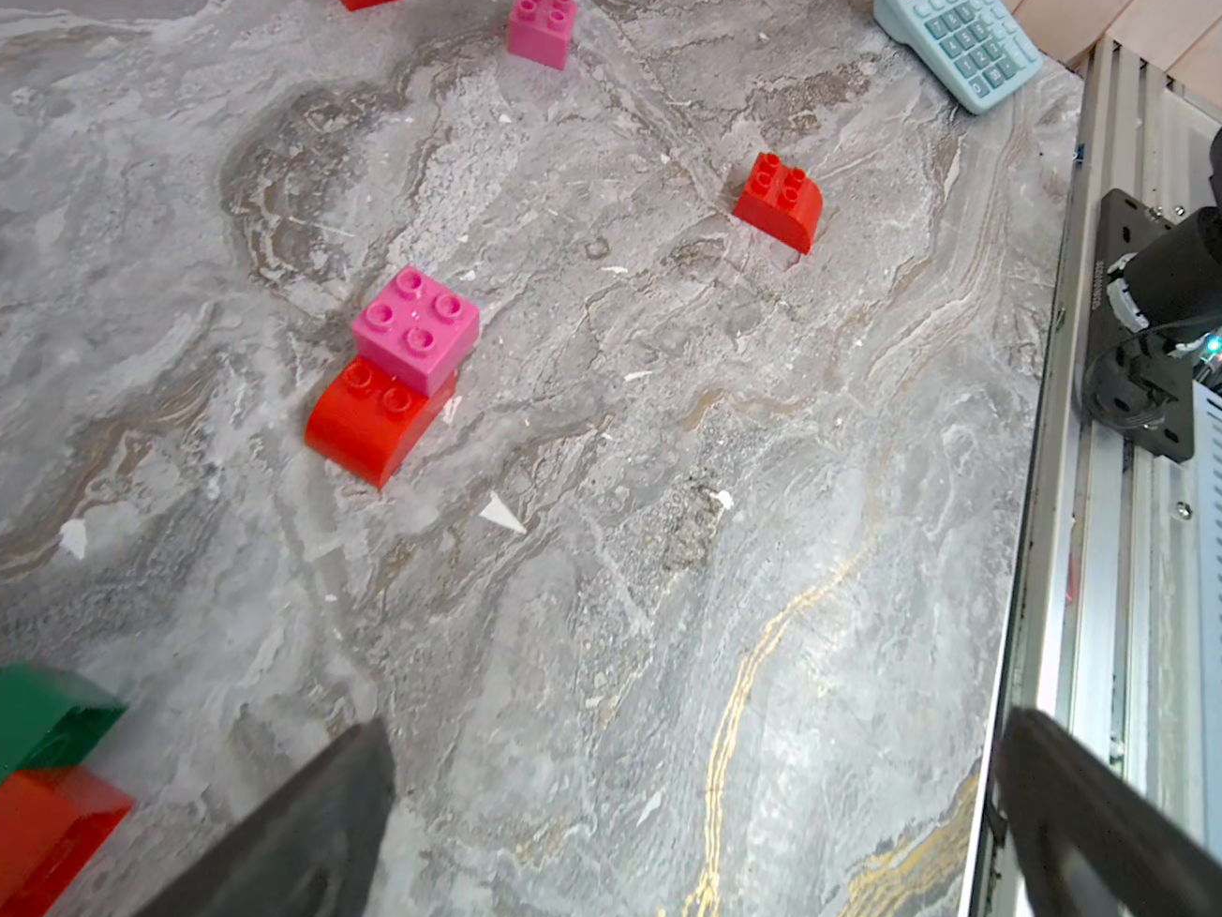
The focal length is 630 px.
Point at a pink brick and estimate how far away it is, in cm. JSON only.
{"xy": [415, 331], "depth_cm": 22.0}
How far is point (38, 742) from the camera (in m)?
0.158
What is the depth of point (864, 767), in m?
0.244
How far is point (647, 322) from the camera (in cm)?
29.9
